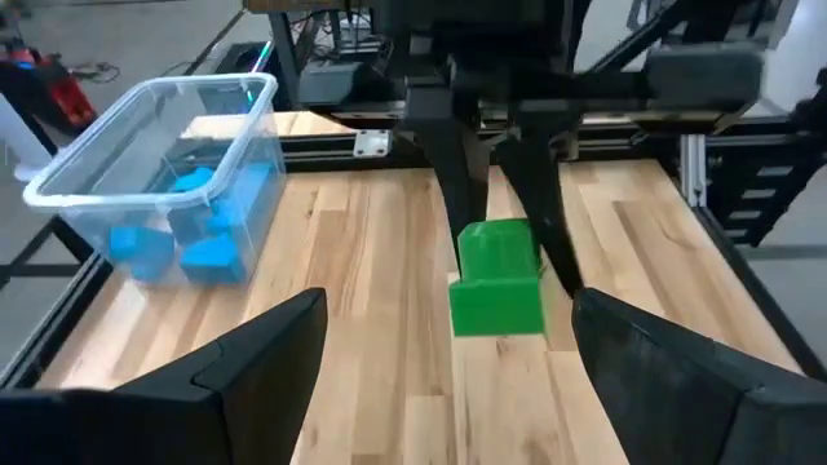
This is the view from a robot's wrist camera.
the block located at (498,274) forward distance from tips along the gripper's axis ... 0.038 m.
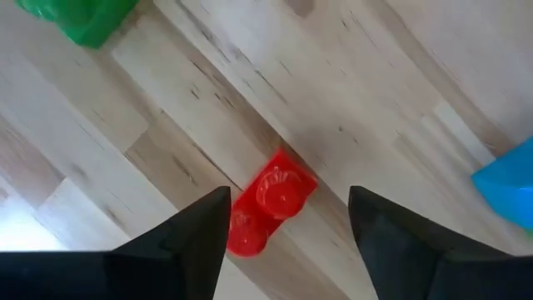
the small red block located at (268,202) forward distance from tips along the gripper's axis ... 0.026 m.
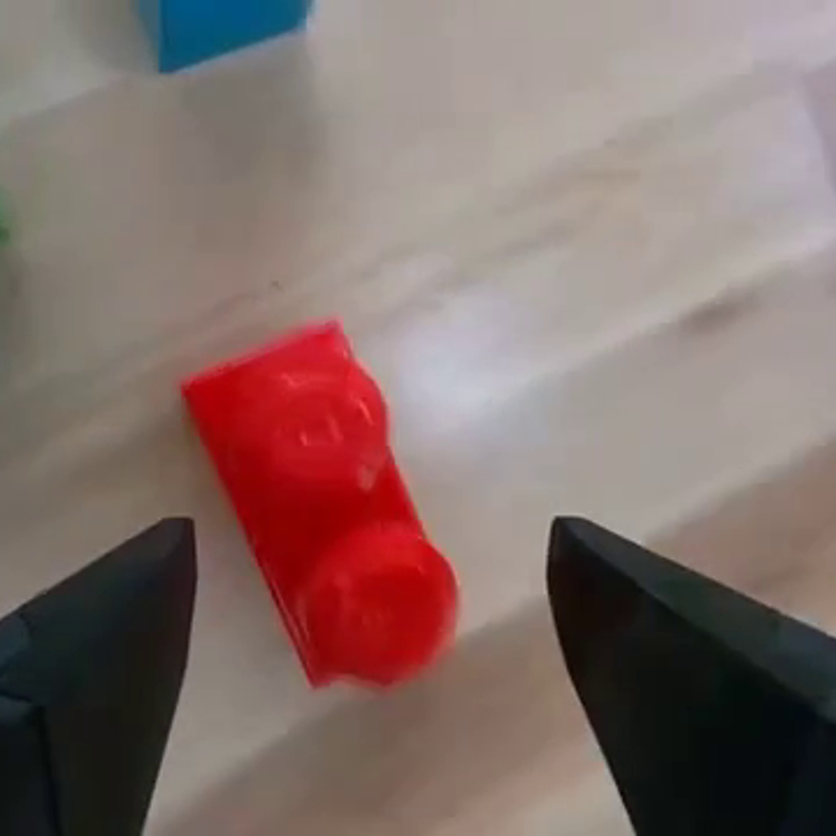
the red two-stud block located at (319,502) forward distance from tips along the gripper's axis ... 0.013 m.
